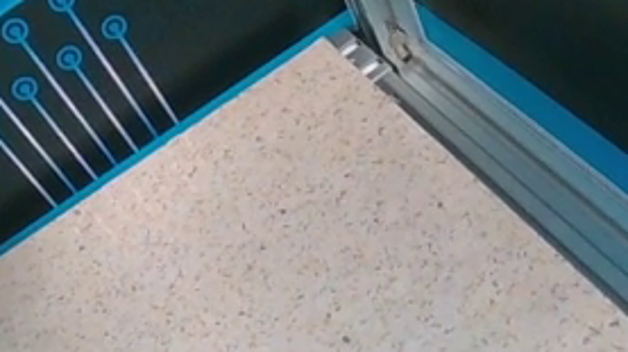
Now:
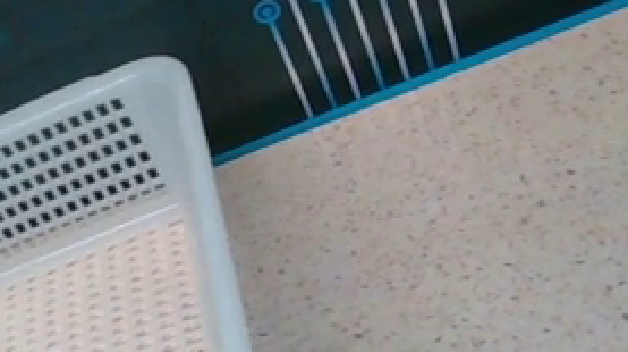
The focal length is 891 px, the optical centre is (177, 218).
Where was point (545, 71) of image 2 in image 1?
[250, 120]
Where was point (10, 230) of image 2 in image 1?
out of view
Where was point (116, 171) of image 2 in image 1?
out of view
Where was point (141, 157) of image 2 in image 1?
out of view
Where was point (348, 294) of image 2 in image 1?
out of view
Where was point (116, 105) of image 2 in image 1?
out of view
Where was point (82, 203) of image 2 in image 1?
out of view
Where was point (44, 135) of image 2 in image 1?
out of view
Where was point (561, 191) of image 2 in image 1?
[277, 232]
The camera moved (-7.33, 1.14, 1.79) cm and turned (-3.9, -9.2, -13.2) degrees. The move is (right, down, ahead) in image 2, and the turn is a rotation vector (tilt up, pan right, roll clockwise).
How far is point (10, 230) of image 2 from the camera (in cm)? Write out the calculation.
In image 1: out of view, so can't triangulate
Estimated depth ≈ 63.5 cm
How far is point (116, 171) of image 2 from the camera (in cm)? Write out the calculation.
In image 1: out of view, so can't triangulate
Estimated depth ≈ 61.1 cm
